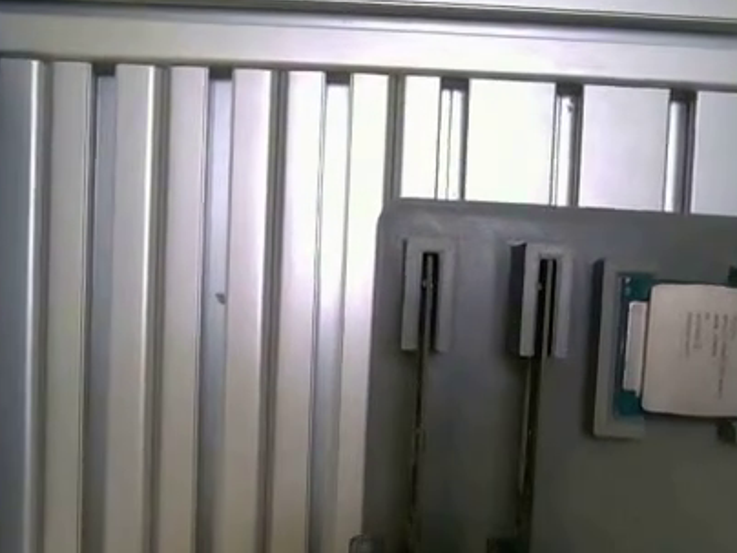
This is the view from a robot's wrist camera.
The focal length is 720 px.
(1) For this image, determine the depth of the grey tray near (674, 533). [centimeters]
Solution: Somewhere near 23.7 cm.
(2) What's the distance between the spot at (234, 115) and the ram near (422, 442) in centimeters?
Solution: ~13.0 cm
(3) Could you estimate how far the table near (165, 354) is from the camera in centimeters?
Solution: It's roughly 25.1 cm from the lens.
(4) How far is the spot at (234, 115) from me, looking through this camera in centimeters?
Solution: It's roughly 25.5 cm from the lens.
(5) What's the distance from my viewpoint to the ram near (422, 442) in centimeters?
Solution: The ram near (422, 442) sits about 23.8 cm away.
